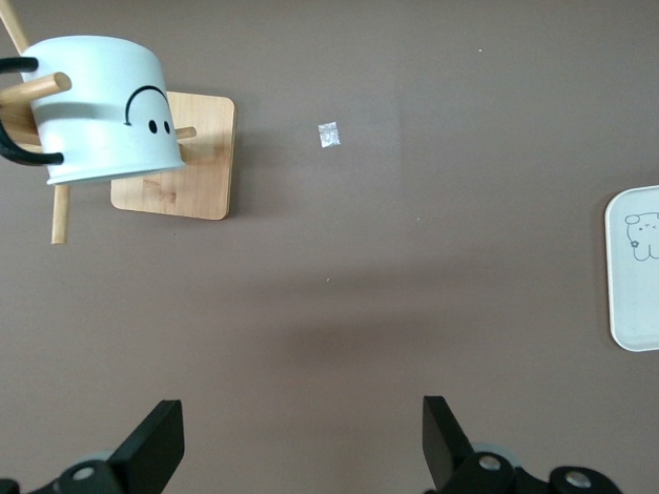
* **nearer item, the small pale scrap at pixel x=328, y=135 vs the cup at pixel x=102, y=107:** cup
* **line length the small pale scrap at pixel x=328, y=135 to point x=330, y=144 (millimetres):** 12
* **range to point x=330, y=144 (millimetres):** 536
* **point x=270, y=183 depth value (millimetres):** 548
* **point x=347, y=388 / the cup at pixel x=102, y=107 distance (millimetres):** 463
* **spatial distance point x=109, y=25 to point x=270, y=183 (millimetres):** 292
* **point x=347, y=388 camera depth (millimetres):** 578
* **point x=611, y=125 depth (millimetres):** 512
